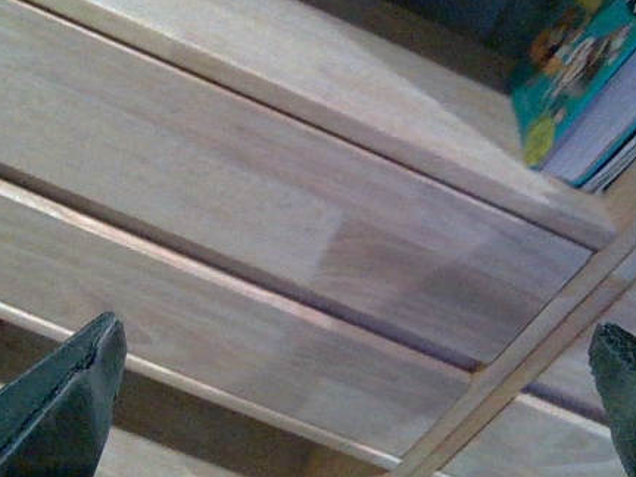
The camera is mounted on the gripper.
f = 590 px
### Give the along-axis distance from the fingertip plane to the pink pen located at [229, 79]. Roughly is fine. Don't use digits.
No pink pen in this image.

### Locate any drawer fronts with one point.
[200, 177]

